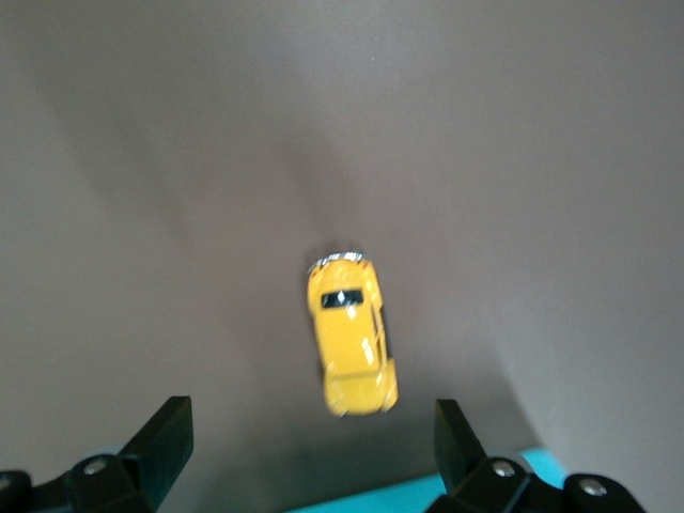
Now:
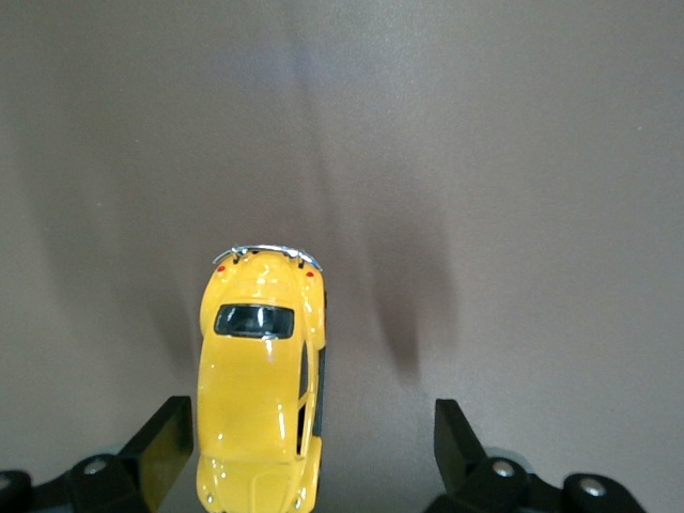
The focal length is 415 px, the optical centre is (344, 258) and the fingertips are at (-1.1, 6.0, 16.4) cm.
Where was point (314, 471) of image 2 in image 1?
[394, 379]
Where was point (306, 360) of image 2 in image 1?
[374, 315]
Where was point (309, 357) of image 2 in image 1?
[375, 313]
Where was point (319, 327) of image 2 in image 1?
[377, 294]
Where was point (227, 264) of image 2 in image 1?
[316, 270]
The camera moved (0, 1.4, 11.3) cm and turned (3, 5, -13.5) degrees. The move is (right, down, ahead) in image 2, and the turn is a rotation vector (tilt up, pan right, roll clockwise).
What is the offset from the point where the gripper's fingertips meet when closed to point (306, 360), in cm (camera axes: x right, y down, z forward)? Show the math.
Same point in image 1: (374, 315)
Lens distortion: small
With the camera's turn undone = (374, 315) rotated by (-3, -5, 13.5) degrees = (321, 338)
Disparity in y = 338 − 360 = -22 px
Pixels from centre = 338 − 258 = 80 px
Depth = (focal length × move down − pixels from centre × move ahead) ÷ disparity = (415 × 1.4 − 80 × 11.3) ÷ (-22) = (581 − 904) ÷ (-22) = -323 ÷ (-22) = 14.7 cm
Right of the camera = (x − centre x) × depth ÷ focal length = (306 − 344) × 14.7 ÷ 415 = -1.3 cm
Down from the camera = (y − centre y) × depth ÷ focal length = (360 − 258) × 14.7 ÷ 415 = 3.6 cm
From the fingertips = (right, down, depth) − fingertips = (-1.3, 3.6, 14.7) − (-1.1, 6.0, 16.4) = (-0.2, -2.4, -1.7) cm
Is that point where the fingertips would close? no
